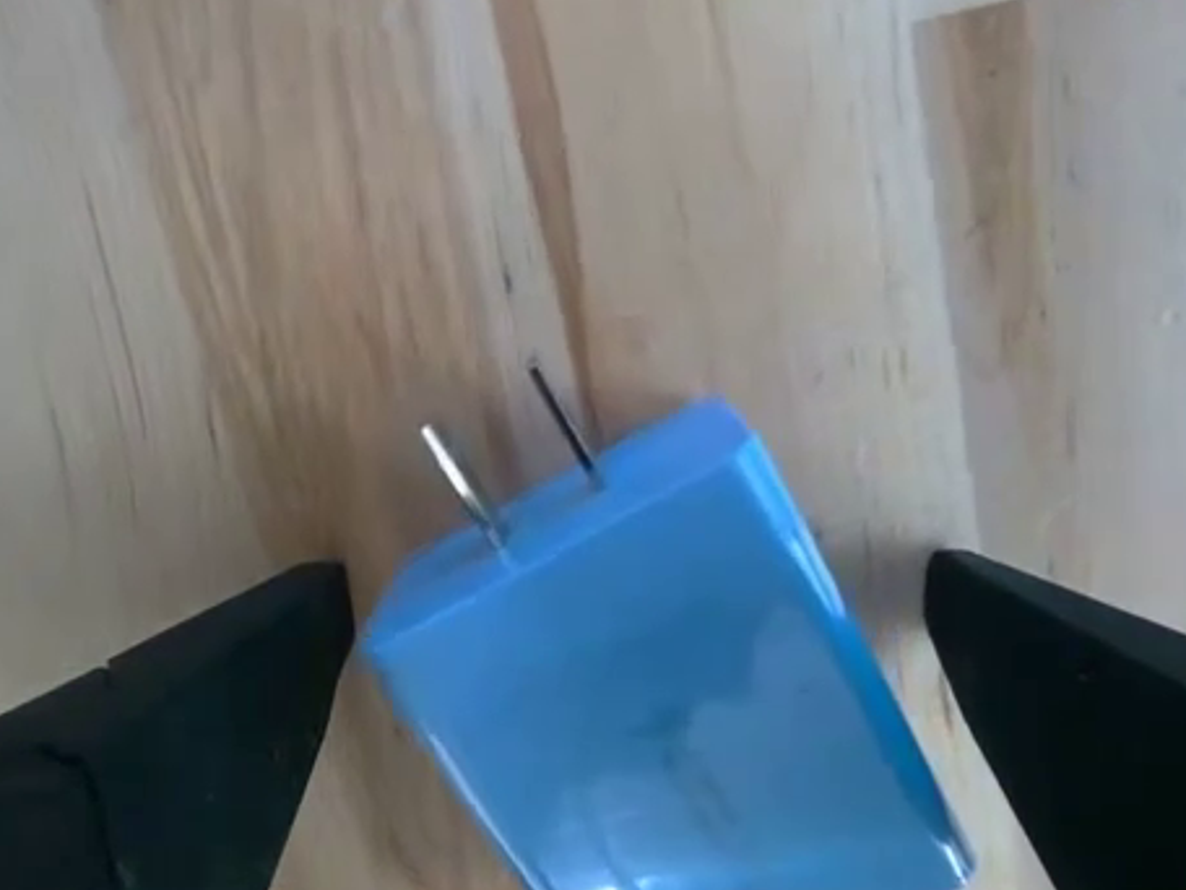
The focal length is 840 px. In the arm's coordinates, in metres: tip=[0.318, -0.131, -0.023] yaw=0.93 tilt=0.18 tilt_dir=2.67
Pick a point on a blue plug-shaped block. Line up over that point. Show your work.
Blue plug-shaped block: at (654, 675)
Going straight down, the gripper lands at: (658, 581)
Gap right in the picture ≈ -0.003 m
Gap up in the picture ≈ 0.004 m
Picture right, in the arm's axes = (cos(yaw), sin(yaw)) = (cos(0.93), sin(0.93)) = (0.598, 0.802)
Picture up, in the arm's axes = (-sin(yaw), cos(yaw)) = (-0.802, 0.598)
Move = gap right · picture right + gap up · picture up = -0.003 · (0.598, 0.802) + 0.004 · (-0.802, 0.598) = (-0.005, 0.000) m
Goal = tip + move = (0.318, -0.131) + (-0.005, 0.000) = (0.313, -0.131) m
Distance to move = √((-0.005)² + 0.000²) = 0.005 m
Lined up before the move (within 0.02 m)? 0.005 < 0.02, so yes
